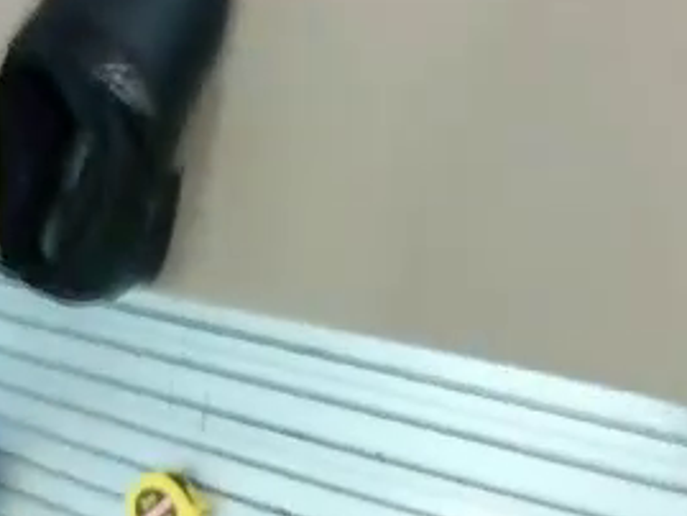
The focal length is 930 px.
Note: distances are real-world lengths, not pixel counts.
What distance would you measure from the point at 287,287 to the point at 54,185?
13.4cm

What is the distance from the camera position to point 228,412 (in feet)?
2.192

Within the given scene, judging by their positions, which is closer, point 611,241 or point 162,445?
point 611,241

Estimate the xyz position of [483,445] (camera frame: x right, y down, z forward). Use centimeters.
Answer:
(9.3, 12.0, 59.4)

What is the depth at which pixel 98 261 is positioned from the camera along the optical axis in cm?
46.5

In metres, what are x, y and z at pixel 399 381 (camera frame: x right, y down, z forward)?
(0.038, 0.082, 0.616)

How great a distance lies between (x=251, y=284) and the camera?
1.643 feet

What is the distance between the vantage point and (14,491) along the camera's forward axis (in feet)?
2.474

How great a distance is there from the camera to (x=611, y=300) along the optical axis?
1.407 ft

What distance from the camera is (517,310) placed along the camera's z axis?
446 mm

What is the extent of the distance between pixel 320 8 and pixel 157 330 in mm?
310

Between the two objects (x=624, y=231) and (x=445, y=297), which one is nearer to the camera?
(x=624, y=231)

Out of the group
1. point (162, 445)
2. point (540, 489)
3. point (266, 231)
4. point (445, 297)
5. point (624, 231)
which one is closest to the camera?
point (624, 231)

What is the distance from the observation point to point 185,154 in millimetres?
512

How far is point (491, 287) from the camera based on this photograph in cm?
45.1

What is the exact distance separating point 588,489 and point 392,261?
0.715 ft

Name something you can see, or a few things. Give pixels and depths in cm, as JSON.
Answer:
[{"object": "shoe", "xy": [108, 65], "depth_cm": 44.3}, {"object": "ribbed metal panel", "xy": [430, 486], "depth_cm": 60.9}]

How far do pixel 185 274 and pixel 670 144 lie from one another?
0.269 m
